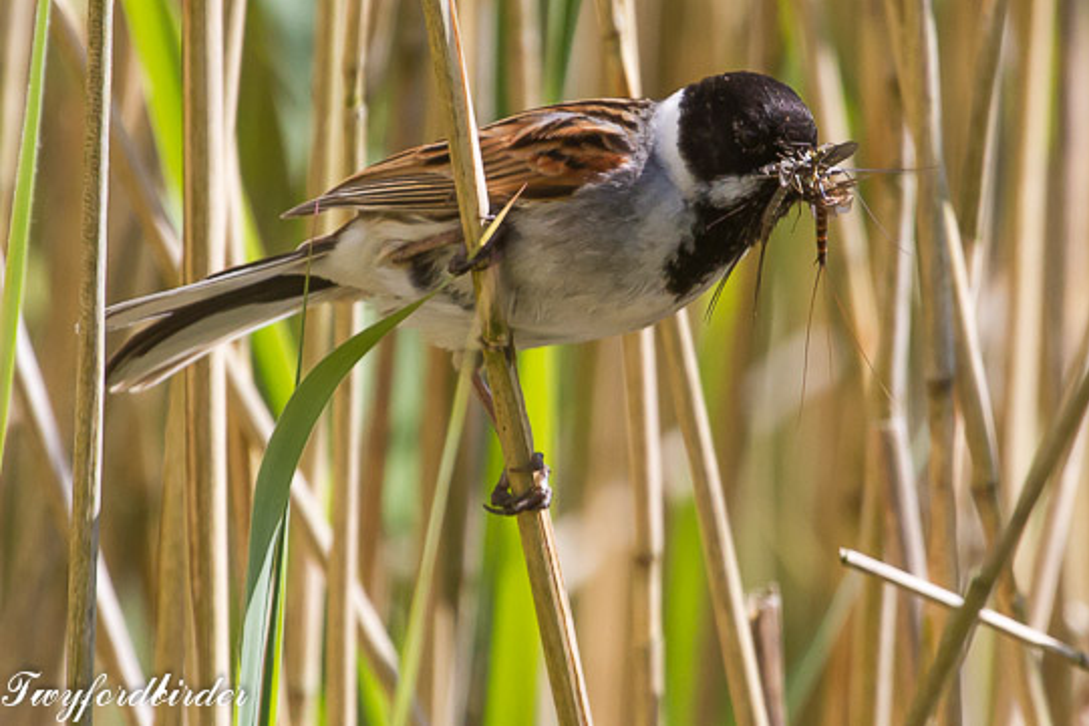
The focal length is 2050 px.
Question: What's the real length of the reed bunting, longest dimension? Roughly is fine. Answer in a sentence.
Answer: Measured end to end, the reed bunting is approximately 6 inches.

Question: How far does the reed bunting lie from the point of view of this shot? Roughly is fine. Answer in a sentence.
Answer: Along the camera's viewing axis, the reed bunting is 15 inches out.

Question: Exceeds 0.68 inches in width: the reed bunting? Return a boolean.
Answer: True

